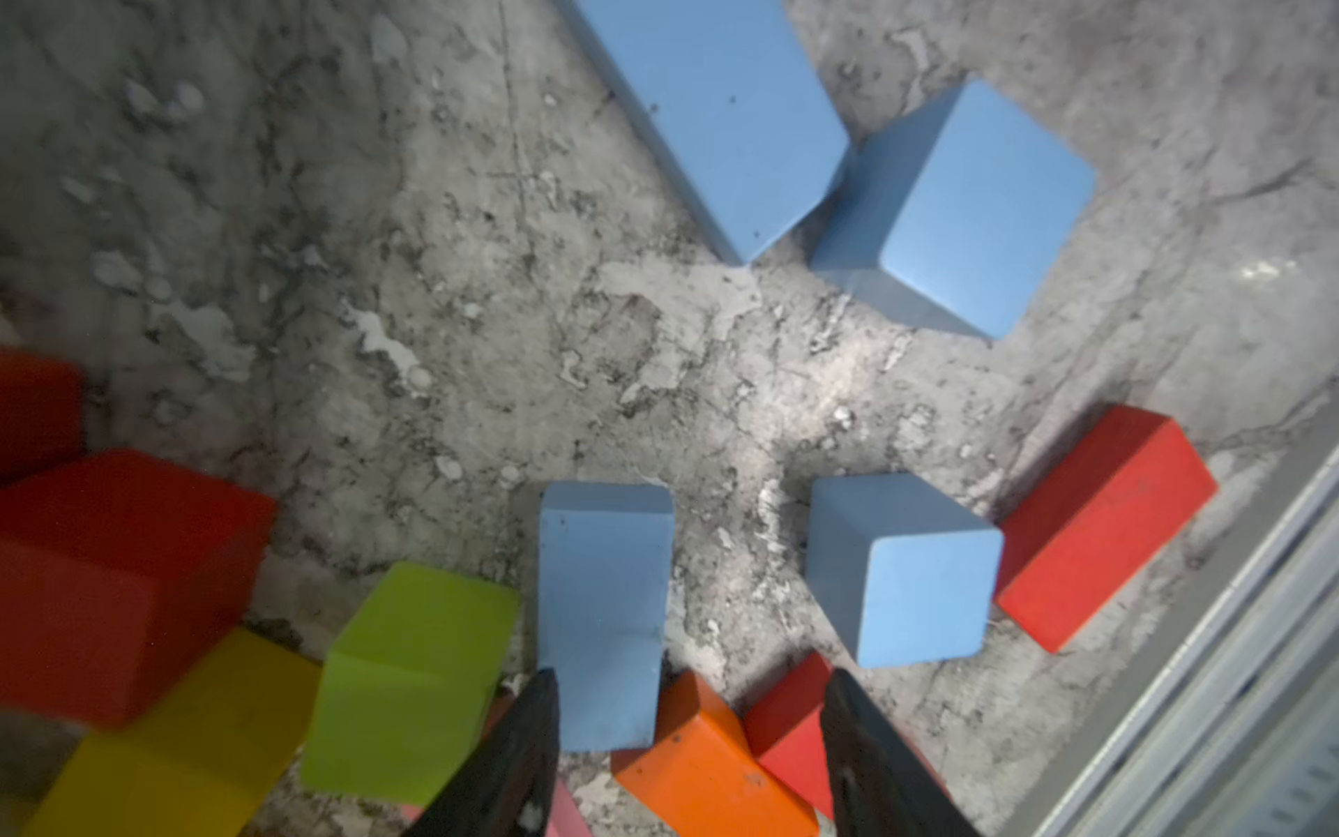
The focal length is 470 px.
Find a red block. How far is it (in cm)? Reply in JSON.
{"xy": [1132, 483], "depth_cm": 11.4}
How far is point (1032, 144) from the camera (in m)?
0.07
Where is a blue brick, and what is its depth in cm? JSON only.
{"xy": [607, 527], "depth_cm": 9.5}
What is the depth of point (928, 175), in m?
0.07
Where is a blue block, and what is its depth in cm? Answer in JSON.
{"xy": [904, 553], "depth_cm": 9.1}
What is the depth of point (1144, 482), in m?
0.11
